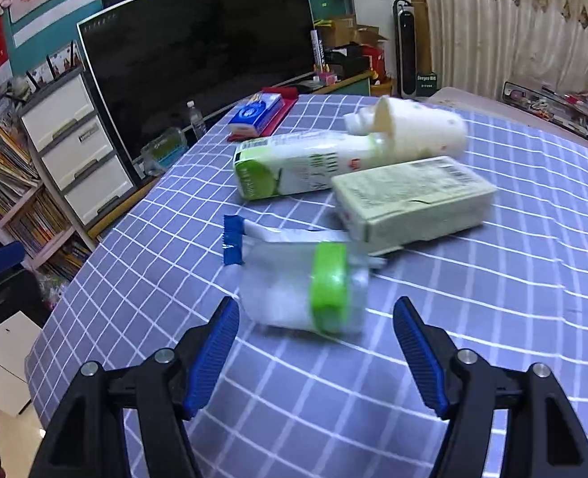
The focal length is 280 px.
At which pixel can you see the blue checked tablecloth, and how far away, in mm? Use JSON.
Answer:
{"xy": [542, 297], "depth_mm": 136}

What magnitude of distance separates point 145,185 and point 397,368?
1291mm

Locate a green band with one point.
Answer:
(330,282)

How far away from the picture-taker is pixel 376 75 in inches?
72.78

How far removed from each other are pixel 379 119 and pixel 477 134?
5.57 inches

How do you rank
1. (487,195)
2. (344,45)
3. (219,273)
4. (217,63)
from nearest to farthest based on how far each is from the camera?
(487,195), (219,273), (217,63), (344,45)

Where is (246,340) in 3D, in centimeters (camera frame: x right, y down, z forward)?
(-3.3, 6.8, 17.6)

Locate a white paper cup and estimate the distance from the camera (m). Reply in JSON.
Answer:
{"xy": [421, 131], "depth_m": 0.219}

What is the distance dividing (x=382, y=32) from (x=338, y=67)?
26.68 inches

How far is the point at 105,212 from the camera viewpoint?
3.570 ft

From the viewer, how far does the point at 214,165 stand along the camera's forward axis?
0.347m

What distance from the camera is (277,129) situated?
0.381m

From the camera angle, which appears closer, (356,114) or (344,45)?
(356,114)

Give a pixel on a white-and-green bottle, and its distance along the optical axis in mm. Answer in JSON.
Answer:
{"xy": [300, 167], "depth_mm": 241}

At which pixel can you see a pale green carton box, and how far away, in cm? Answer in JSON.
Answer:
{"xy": [412, 201], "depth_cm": 17.1}

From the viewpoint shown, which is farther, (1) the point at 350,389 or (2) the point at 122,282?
(2) the point at 122,282

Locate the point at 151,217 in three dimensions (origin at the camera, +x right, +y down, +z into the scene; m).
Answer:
(-0.170, -0.025, 0.297)

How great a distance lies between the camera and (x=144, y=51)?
3.316 ft

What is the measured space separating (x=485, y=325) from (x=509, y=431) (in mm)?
114

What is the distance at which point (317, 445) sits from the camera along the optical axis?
0.398 ft

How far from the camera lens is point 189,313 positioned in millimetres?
200

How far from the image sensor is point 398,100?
227mm
